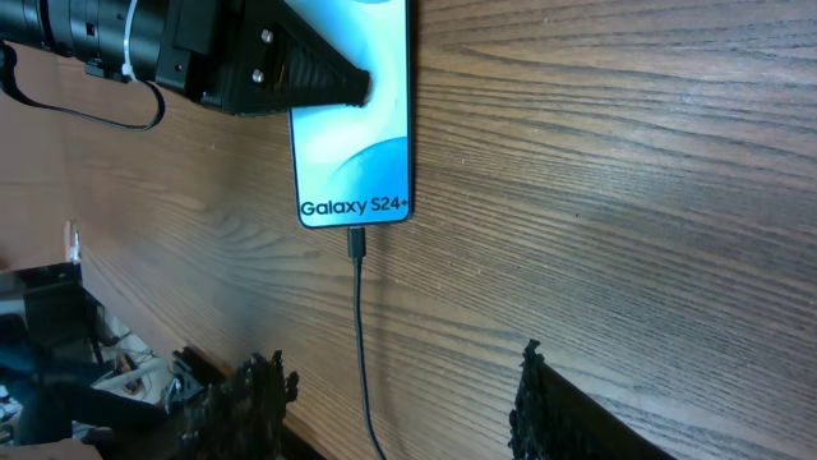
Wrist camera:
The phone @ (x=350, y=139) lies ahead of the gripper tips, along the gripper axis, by 0.199 m.
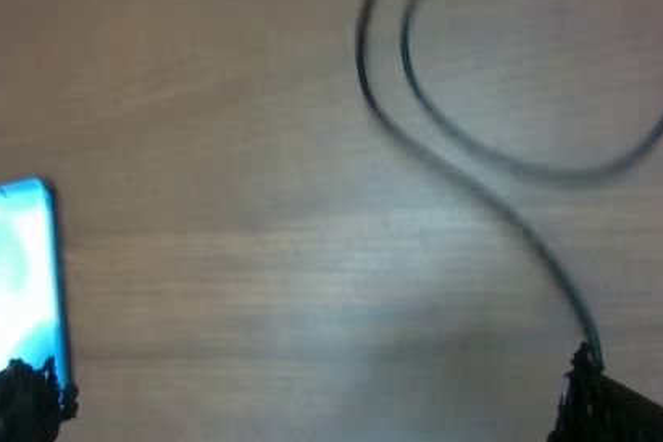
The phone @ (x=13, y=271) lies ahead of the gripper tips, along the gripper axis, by 0.246 m.
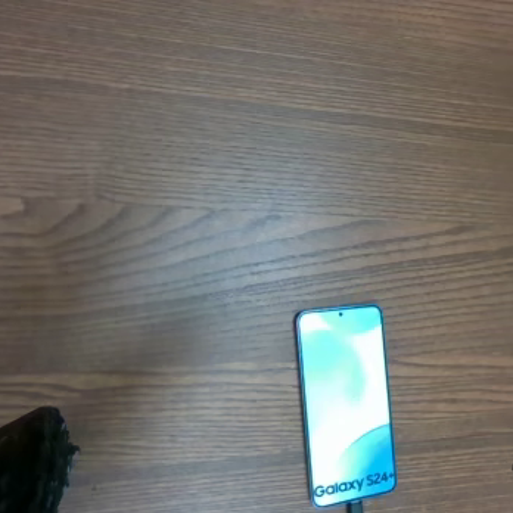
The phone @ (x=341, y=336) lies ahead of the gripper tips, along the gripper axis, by 0.259 m.
